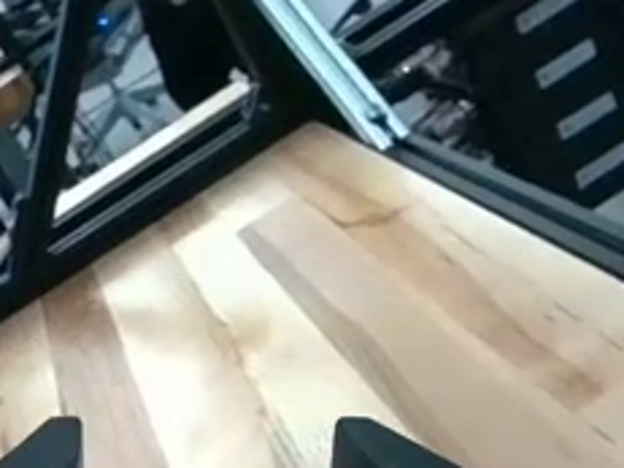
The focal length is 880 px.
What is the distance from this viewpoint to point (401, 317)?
39.1 centimetres

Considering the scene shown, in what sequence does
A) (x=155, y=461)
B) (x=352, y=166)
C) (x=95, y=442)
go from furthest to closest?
1. (x=352, y=166)
2. (x=95, y=442)
3. (x=155, y=461)

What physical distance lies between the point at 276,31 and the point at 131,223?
0.161 meters

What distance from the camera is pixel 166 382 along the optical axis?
43.1 cm

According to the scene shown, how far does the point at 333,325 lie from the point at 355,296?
21mm

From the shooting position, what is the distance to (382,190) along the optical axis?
496 millimetres

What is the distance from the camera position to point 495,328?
1.172 ft

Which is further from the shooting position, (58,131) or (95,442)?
(58,131)

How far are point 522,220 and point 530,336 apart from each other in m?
0.080

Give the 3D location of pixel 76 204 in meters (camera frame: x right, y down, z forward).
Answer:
(-0.176, -0.023, 0.643)

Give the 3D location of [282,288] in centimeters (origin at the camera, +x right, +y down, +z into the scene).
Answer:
(-1.6, 2.8, 45.7)

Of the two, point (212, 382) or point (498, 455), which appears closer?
point (498, 455)

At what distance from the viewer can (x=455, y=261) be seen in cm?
40.9

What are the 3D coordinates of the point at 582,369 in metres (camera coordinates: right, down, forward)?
(0.091, 0.047, 0.319)

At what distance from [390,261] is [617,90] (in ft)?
1.083

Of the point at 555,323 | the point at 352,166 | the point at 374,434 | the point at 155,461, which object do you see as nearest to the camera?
the point at 374,434

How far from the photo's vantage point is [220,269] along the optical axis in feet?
1.667

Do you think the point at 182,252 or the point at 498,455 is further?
the point at 182,252

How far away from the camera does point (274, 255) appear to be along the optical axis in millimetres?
494

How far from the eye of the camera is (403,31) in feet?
2.096

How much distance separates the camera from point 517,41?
2.142ft

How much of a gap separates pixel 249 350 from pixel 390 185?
0.432 feet

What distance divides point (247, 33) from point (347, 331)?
0.882 feet
